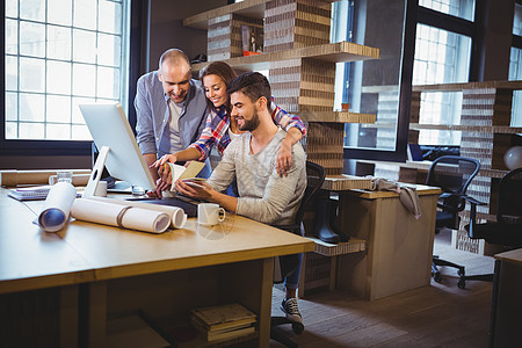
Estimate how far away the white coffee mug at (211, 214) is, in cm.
172.6
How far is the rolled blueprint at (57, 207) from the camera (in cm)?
156.1
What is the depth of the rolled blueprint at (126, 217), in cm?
160.5
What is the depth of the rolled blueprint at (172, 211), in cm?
162.2
